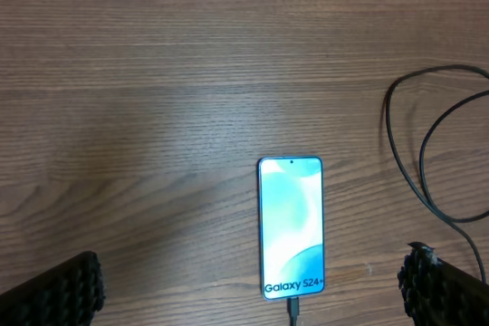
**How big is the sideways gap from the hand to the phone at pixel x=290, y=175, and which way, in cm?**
5.2 centimeters right

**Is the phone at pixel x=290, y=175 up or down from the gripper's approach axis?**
down

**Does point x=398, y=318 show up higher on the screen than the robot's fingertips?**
no

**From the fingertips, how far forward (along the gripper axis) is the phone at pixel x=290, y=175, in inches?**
roughly 8.6 inches

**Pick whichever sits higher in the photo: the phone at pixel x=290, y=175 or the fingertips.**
the phone at pixel x=290, y=175

